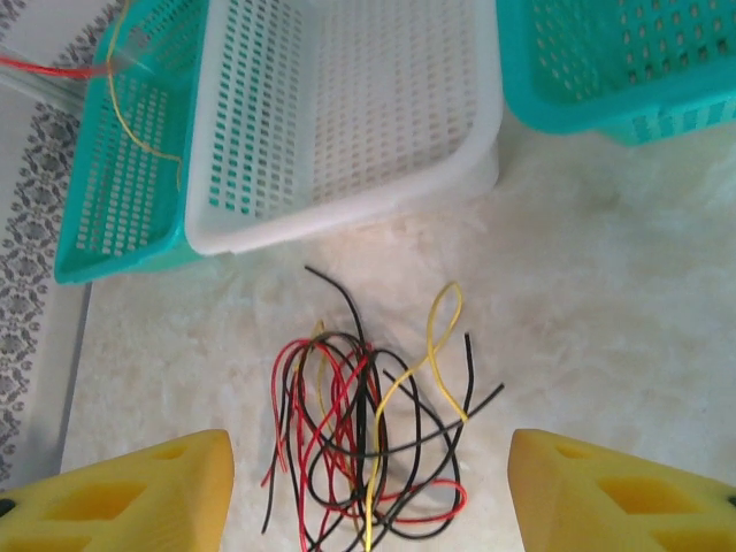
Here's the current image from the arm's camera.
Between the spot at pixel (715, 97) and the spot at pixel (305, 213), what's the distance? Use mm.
208 mm
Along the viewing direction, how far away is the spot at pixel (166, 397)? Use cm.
51.6 cm
